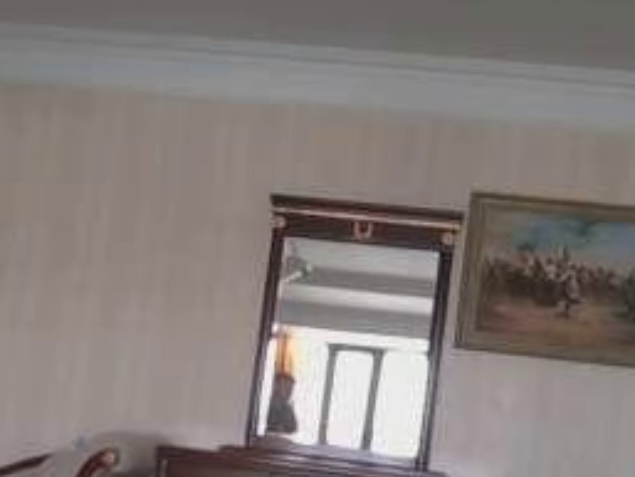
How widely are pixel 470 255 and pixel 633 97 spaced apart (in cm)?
82.2

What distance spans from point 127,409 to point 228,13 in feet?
4.83

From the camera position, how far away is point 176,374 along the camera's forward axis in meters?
3.62

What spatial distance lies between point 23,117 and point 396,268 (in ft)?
5.14

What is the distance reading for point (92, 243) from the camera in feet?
12.29

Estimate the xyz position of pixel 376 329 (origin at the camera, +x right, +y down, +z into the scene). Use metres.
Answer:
(0.209, 0.336, 3.574)

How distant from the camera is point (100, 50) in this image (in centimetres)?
390.0

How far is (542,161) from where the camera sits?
3.69 metres

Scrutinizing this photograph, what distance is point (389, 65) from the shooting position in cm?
380.2

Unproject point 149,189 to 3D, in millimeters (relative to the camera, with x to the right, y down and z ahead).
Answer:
(-649, -183, 3776)

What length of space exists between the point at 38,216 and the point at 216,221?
69.6 cm

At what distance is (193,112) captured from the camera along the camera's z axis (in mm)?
3831

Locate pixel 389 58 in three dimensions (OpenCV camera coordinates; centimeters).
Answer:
(25.6, -65.6, 378.1)

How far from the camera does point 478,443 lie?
3487mm

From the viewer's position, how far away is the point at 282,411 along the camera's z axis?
139.12 inches

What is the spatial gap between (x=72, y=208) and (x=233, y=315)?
75.5 centimetres

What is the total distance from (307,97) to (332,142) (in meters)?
0.20

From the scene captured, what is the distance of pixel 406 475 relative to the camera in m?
3.07
